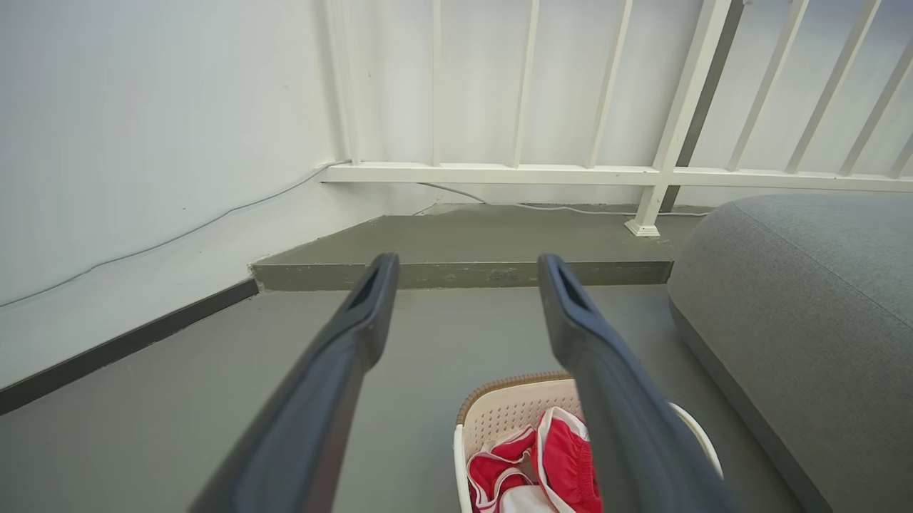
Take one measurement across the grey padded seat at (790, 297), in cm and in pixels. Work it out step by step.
Actual size ≈ 44.5 cm
Opposite edges: (790, 194), (790, 485)
Size in the image = 485 - 194 = 291 px
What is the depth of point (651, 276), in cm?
89.3
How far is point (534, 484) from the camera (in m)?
0.459
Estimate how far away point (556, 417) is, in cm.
48.8
